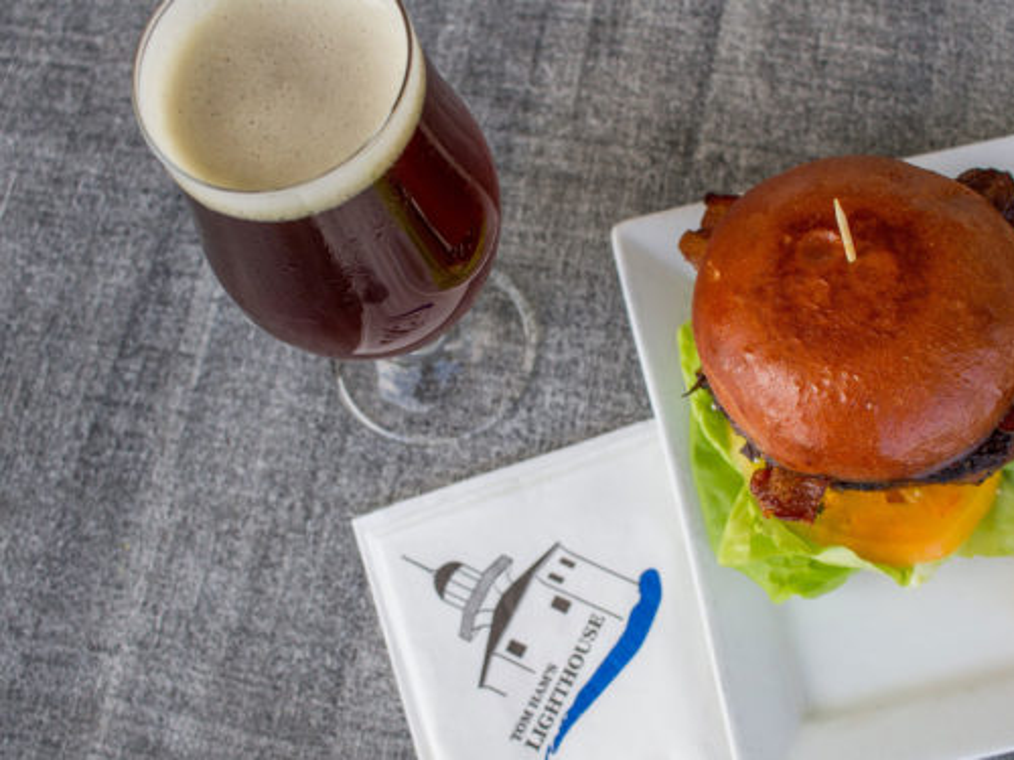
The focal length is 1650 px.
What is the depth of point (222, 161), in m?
0.45
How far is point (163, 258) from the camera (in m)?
0.62
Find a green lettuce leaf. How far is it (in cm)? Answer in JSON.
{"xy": [828, 568], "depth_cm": 54.7}
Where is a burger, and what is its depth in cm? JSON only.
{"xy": [875, 375], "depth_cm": 47.5}
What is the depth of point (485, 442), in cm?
59.5
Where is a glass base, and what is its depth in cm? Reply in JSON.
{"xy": [449, 373], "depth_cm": 60.7}
